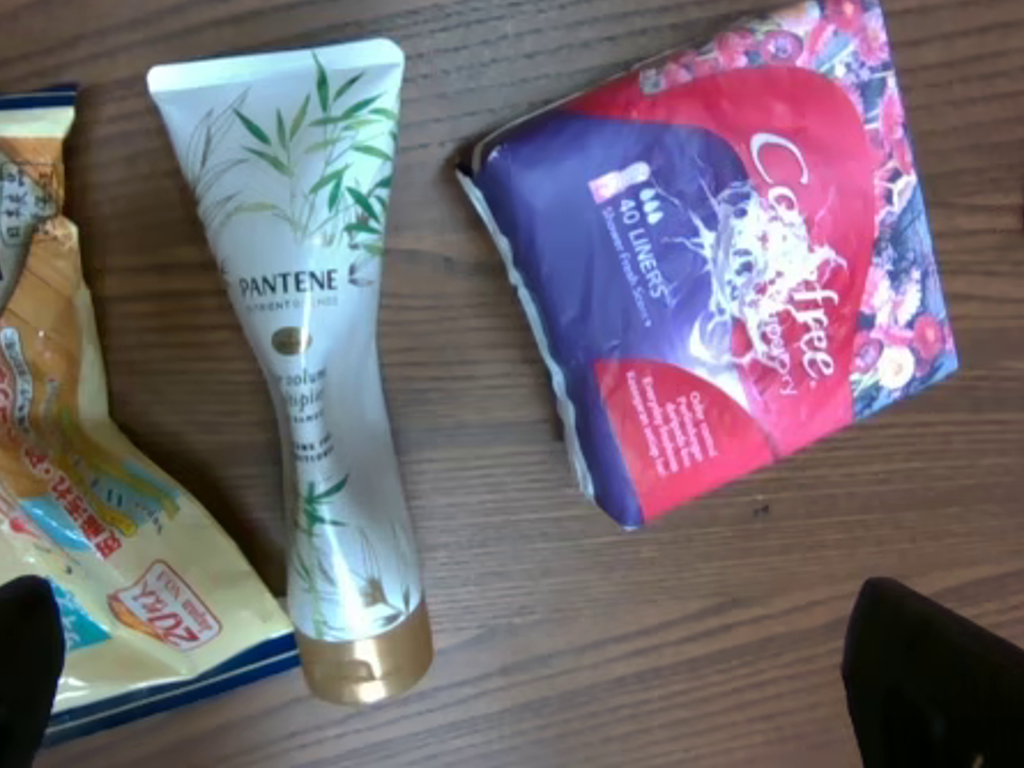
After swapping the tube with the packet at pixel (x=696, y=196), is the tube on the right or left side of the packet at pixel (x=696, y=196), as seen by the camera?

right

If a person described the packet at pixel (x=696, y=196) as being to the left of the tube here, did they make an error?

yes

